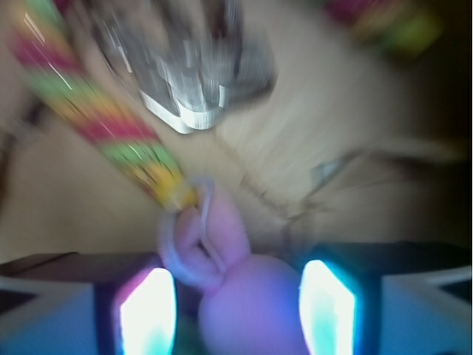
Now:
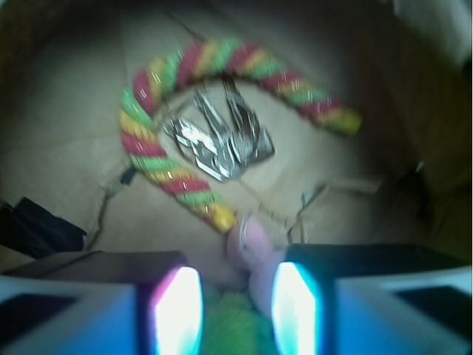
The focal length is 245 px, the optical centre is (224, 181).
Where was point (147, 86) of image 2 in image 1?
out of view
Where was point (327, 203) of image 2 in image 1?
[358, 180]
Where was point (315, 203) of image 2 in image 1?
[339, 181]
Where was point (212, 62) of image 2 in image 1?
out of view
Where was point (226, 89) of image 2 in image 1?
out of view
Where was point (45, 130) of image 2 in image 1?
out of view
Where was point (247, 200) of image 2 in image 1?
[223, 166]
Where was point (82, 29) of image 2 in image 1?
out of view
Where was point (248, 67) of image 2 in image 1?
out of view
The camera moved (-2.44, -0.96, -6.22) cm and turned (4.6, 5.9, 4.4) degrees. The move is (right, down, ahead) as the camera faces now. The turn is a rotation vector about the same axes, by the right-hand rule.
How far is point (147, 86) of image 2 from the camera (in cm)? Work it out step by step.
In image 1: out of view, so can't triangulate
Estimated depth ≈ 12.9 cm
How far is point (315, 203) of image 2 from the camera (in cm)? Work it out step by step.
In image 1: (339, 181)
Lens distortion: small
Without the rotation = (339, 181) rotated by (-4.6, -5.9, -4.4) degrees = (310, 193)
Disparity in y = 193 − 203 = -10 px
Pixels from centre = 193 − 181 = 12 px
Depth = (focal length × move down − pixels from centre × move ahead) / disparity = (245 × (-0.96) − 12 × (-6.22)) / (-10) = (-235.2 − (-74.64)) / (-10) = -160.56 / (-10) = 16.1 cm
